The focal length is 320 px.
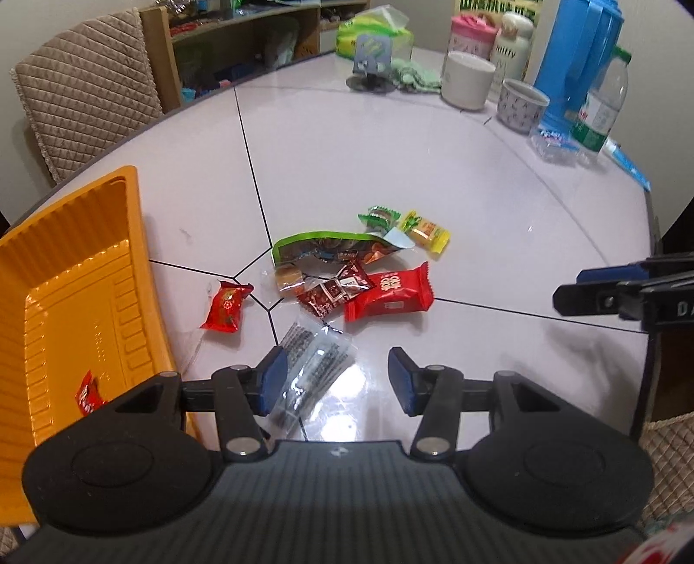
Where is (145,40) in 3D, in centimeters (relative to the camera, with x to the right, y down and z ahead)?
(-59.4, -71.6, 66.0)

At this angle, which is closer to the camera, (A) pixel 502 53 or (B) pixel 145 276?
(B) pixel 145 276

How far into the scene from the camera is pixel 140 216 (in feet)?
0.70

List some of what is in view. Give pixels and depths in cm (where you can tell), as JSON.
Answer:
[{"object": "white table", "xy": [433, 173], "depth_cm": 35.7}, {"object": "orange tray", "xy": [78, 278], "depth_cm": 24.9}, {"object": "clear dark-striped packet", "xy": [312, 373]}, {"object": "glossy table", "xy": [347, 382], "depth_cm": 21.9}]

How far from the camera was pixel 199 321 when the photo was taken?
239 millimetres

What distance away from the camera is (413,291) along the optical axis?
0.23 metres

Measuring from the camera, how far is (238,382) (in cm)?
9.1

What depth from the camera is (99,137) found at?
2.434ft

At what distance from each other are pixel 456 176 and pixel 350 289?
0.22 m

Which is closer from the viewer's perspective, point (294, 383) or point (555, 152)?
point (294, 383)

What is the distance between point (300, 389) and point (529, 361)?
18.7 centimetres

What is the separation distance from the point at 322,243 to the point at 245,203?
11.6 centimetres

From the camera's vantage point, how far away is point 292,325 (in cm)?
22.2

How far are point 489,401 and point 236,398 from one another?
0.07 metres

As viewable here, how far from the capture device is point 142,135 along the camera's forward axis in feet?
1.31

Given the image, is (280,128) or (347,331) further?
(280,128)

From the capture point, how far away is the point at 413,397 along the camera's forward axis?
9.9 cm

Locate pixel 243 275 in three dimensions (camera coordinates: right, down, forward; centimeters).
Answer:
(-8.1, 0.1, 26.6)
